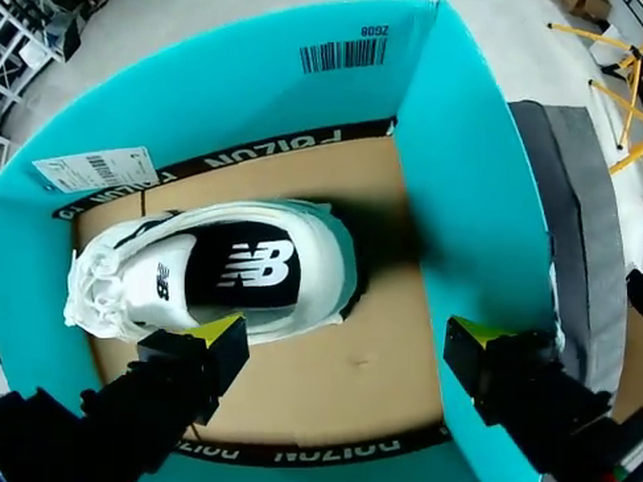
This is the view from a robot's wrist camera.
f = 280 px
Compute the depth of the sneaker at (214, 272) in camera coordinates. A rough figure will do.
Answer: ~19 cm
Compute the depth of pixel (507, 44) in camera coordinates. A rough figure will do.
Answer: ~100 cm
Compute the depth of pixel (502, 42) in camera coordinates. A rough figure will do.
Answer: ~100 cm
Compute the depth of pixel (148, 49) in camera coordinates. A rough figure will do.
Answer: ~121 cm
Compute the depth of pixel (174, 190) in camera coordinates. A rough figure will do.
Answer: ~24 cm
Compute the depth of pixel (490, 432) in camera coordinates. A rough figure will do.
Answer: ~11 cm
